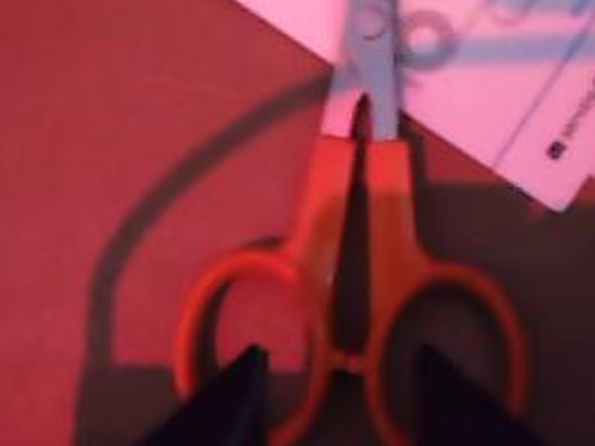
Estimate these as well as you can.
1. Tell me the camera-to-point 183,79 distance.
17 cm
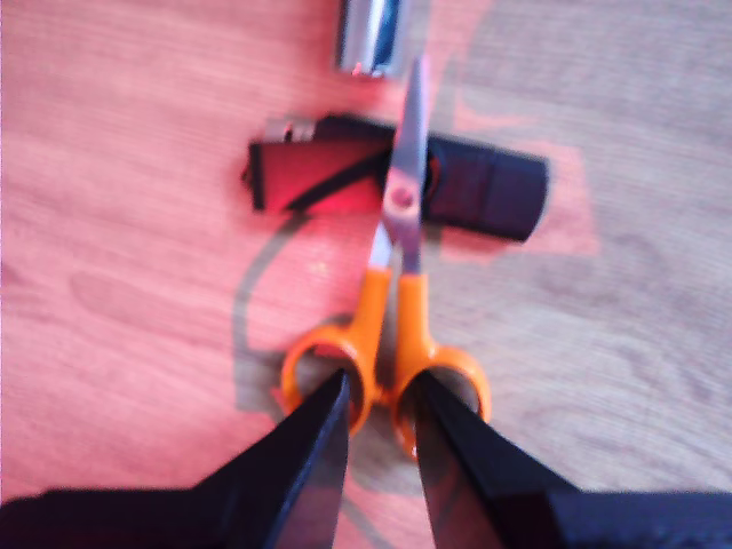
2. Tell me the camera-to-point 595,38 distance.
12 cm
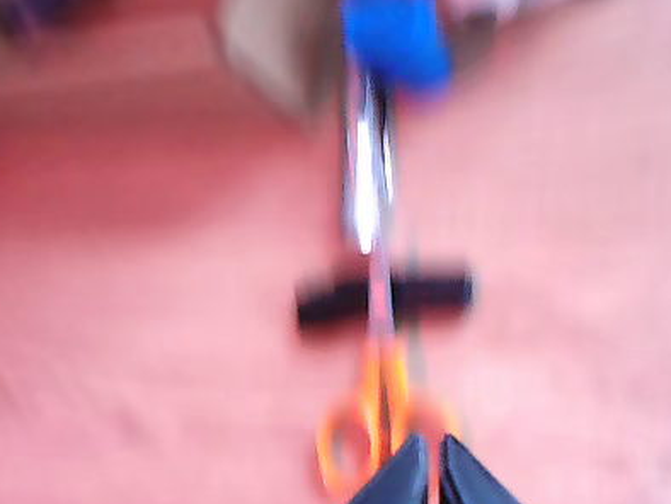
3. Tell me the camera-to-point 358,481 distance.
27 cm
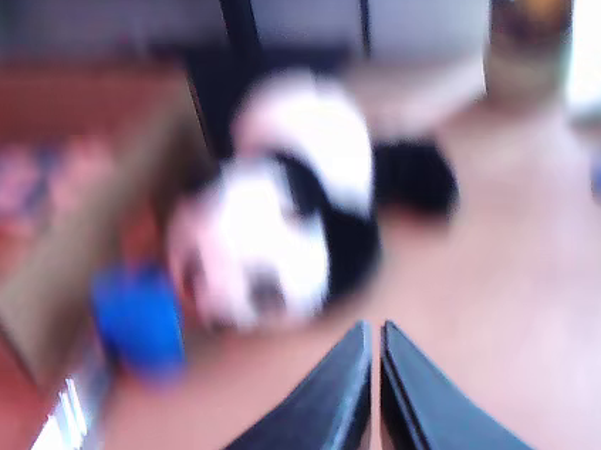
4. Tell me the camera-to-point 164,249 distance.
39 cm
